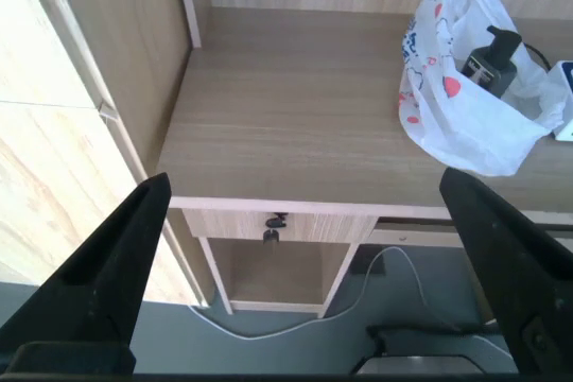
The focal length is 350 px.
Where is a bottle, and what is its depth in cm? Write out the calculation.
Pixel: (489, 68)
Edges: (481, 47), (516, 71)
Size in the image = √((516 − 481)² + (71 − 47)²) = 42 px
True size ≈ 5.6 cm
Distance = focal length × true size ÷ size in the image = 350 × 5.6 ÷ 42 = 46.7 cm
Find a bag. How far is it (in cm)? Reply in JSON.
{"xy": [468, 126], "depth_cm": 44.6}
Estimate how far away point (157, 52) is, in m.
0.506
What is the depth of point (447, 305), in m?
1.089
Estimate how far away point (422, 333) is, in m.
1.040
